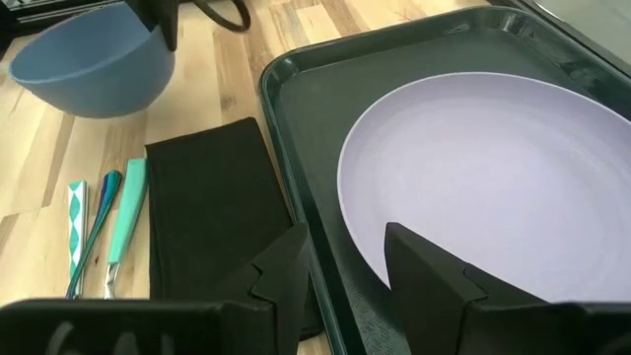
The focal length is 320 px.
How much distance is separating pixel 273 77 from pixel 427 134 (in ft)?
0.623

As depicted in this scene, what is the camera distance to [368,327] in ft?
0.759

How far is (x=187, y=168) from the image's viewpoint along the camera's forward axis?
0.325 m

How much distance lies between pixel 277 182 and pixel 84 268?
181 millimetres

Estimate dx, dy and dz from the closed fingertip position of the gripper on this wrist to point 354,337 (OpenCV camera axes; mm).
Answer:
(17, 93, 118)

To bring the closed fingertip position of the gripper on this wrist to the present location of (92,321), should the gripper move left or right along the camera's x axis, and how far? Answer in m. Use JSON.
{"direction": "left", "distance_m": 0.036}

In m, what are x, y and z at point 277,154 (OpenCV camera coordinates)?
(-0.038, -0.026, 0.318)

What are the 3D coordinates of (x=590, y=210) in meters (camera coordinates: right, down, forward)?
(0.222, 0.024, 0.257)

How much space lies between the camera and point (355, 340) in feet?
0.742

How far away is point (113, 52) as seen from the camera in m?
0.356

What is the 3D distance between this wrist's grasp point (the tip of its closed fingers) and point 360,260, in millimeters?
158

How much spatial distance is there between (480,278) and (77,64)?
42.5cm

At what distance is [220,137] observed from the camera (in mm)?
347

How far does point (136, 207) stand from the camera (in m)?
0.298

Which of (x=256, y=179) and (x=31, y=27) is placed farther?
(x=31, y=27)

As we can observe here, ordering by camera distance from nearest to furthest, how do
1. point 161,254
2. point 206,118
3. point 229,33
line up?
point 161,254
point 206,118
point 229,33

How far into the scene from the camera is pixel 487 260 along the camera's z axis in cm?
24.2

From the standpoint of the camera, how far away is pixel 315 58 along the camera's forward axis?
40.2 cm

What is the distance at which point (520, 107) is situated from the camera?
1.020 ft

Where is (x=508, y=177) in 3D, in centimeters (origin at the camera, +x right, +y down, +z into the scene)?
(17.1, -0.3, 28.4)

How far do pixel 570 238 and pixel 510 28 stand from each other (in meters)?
0.298

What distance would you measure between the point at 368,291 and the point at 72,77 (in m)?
0.292

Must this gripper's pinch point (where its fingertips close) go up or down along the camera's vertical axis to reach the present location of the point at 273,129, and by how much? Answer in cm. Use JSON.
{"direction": "up", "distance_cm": 7.2}

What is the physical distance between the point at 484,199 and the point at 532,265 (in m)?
0.062

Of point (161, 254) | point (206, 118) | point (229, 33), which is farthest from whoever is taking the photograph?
point (229, 33)

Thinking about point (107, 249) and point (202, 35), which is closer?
point (107, 249)
